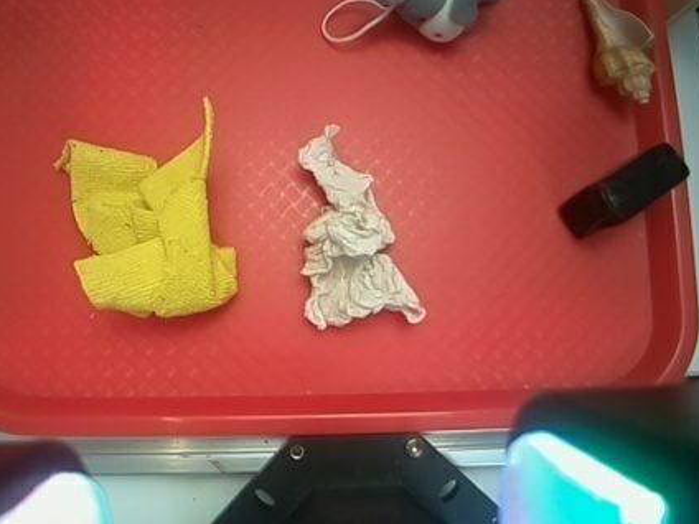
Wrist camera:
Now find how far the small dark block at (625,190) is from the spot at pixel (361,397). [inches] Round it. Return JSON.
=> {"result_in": 7}
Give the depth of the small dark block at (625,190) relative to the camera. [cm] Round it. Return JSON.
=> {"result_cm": 27}
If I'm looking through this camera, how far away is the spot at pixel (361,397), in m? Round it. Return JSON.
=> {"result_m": 0.29}
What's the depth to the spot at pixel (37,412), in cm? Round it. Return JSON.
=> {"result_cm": 26}
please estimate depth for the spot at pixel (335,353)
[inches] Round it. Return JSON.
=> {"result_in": 11}
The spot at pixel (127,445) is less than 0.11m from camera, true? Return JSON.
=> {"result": false}
